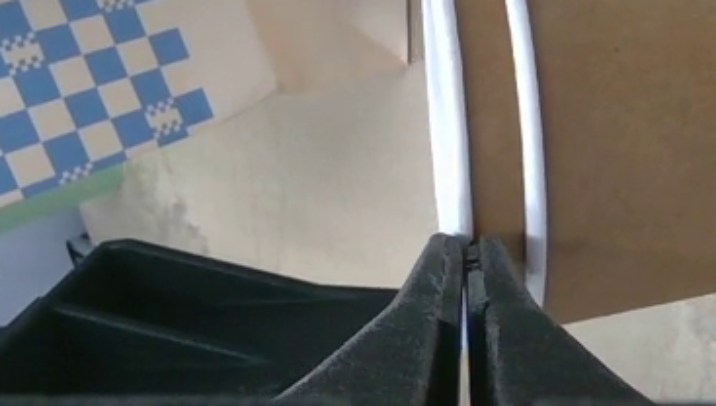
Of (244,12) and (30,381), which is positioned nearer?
(30,381)

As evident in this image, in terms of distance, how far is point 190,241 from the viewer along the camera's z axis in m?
0.665

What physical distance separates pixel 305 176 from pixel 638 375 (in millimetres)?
225

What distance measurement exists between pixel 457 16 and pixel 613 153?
3.8 centimetres

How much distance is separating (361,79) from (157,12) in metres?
0.116

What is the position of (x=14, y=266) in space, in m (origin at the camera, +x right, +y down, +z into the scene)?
(-0.324, 0.059, 0.862)

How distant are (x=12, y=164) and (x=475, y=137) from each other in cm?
19.7

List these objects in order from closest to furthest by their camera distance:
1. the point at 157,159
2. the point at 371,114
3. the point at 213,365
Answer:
1. the point at 213,365
2. the point at 371,114
3. the point at 157,159

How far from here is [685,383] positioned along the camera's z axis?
32.6 cm

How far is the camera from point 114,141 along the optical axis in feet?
1.014

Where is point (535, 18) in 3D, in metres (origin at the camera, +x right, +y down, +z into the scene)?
(0.032, -0.034, 0.151)

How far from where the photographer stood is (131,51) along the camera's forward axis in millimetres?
319

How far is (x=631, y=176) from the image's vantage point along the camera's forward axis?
0.149m

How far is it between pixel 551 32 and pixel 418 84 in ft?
0.763

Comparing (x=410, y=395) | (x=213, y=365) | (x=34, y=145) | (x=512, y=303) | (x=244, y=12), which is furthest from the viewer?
(x=244, y=12)

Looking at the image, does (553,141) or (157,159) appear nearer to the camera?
(553,141)

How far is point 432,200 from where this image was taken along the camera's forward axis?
0.406m

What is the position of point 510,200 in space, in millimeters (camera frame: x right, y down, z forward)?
(27, -1, 147)

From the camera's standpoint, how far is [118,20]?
319 mm

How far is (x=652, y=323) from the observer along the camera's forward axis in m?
0.327

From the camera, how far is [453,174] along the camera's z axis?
14.6 cm

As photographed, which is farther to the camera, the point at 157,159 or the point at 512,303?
the point at 157,159

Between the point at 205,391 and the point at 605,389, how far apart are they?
0.118m
